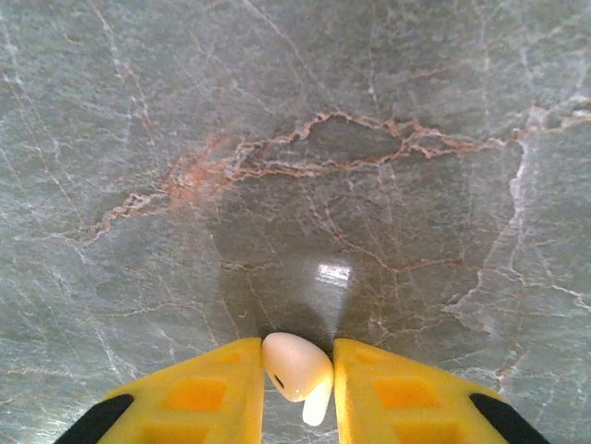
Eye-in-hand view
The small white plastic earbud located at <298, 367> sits 3 inches from the camera.
